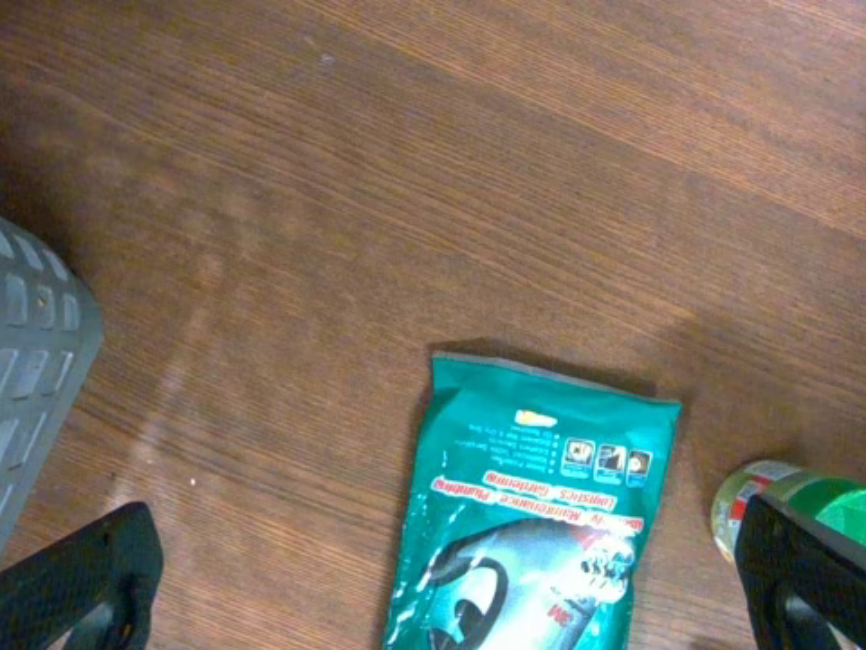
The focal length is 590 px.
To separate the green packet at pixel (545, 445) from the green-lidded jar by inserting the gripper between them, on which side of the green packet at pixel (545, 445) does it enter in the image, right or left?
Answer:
right
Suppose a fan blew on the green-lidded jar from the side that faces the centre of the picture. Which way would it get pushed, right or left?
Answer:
right
